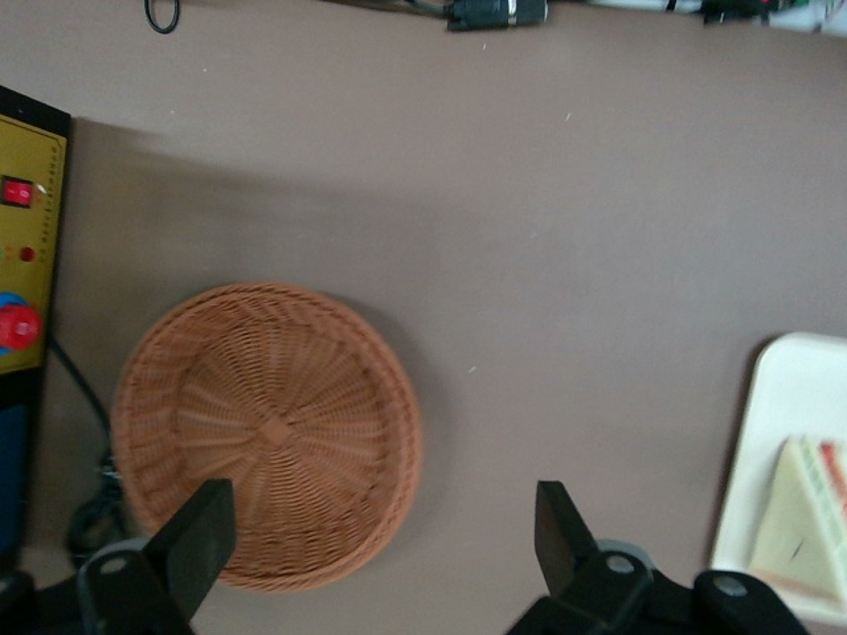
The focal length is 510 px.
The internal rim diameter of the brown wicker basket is 27.4 cm.
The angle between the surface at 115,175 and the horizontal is 0°.
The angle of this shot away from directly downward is 6°.
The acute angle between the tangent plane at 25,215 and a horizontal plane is 89°.
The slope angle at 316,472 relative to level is 1°.
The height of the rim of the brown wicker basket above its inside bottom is 4.4 cm.
